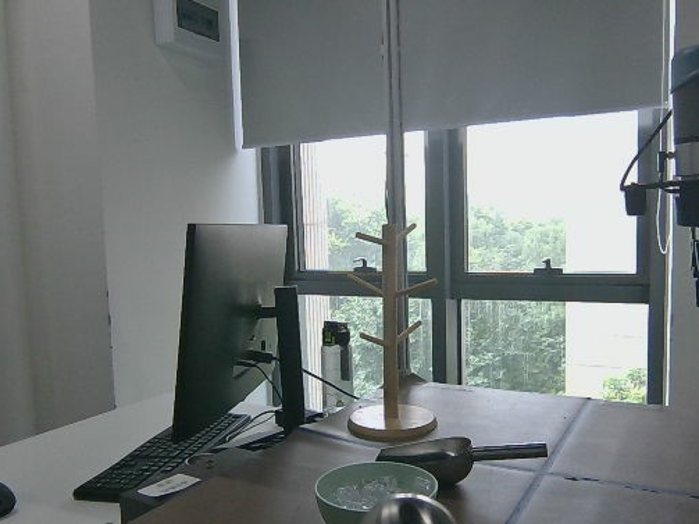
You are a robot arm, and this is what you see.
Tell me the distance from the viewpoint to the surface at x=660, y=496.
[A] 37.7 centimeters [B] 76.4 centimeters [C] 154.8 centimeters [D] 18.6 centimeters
[B] 76.4 centimeters
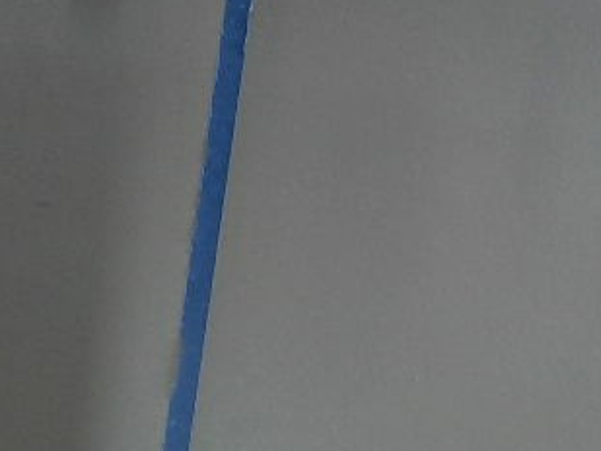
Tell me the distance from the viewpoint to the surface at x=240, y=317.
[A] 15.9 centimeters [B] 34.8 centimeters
[B] 34.8 centimeters
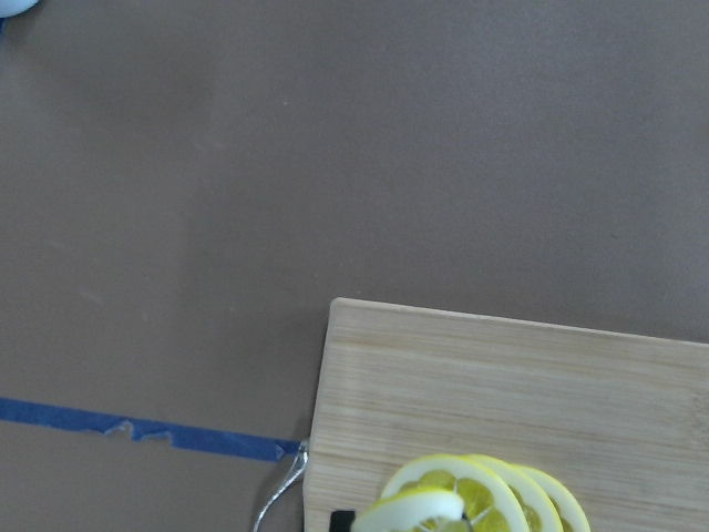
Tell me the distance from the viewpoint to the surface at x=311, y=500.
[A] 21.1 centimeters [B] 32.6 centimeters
[A] 21.1 centimeters
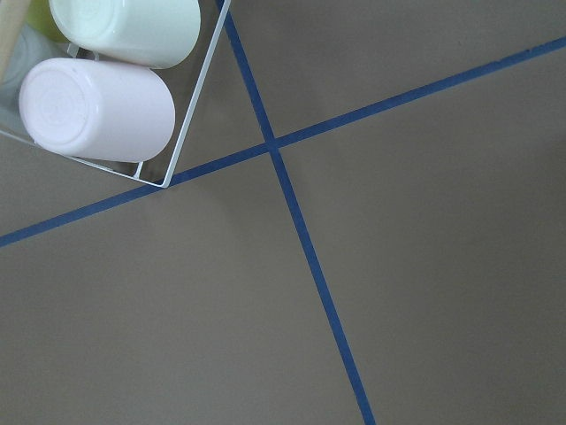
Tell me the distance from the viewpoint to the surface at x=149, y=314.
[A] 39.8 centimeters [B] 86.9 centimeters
[A] 39.8 centimeters
